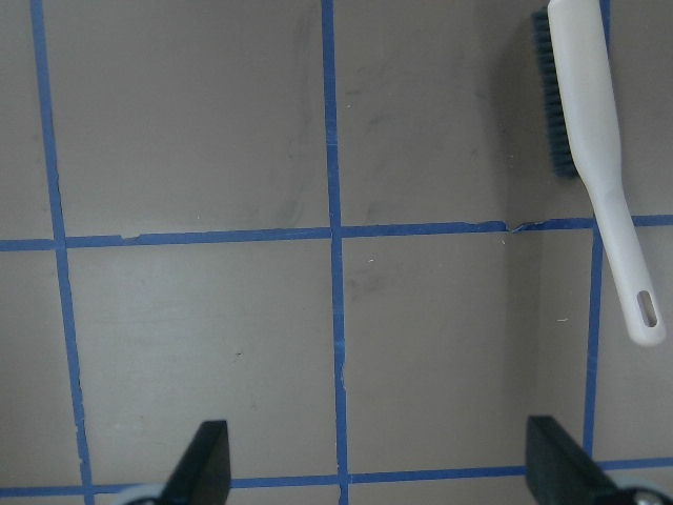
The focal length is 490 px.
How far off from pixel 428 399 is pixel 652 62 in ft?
1.184

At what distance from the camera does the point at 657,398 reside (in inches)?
18.37

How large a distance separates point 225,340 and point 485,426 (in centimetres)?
26.0

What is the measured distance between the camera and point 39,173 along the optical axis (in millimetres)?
422

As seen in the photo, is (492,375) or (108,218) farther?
(492,375)

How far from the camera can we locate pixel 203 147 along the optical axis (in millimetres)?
423

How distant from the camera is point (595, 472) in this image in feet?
0.368

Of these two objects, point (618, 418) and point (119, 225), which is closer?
point (119, 225)

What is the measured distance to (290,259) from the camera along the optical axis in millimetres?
439

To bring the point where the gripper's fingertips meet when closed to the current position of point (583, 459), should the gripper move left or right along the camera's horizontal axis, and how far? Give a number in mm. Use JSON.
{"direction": "right", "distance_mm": 48}

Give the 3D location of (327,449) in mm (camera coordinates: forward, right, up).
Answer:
(467, -15, -192)

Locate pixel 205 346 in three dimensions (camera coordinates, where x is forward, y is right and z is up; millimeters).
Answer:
(449, -127, -90)

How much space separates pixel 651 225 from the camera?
1.453ft

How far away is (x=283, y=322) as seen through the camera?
44.7cm

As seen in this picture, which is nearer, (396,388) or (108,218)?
(108,218)

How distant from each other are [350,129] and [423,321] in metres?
0.186

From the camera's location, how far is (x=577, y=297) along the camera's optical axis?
17.73 inches

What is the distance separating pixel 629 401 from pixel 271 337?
1.143 feet

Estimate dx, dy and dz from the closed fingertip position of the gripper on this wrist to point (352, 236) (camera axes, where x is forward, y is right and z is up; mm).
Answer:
(278, -2, 72)

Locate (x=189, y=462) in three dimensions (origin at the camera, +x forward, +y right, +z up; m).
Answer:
(0.119, -0.038, -0.052)

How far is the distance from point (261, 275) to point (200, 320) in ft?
0.231

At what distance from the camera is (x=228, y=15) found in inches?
16.02

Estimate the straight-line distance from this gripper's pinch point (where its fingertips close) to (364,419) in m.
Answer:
0.320

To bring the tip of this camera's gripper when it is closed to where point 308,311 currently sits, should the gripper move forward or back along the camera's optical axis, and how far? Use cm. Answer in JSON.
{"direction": "forward", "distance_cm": 28.7}

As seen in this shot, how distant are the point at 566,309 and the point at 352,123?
0.261 meters
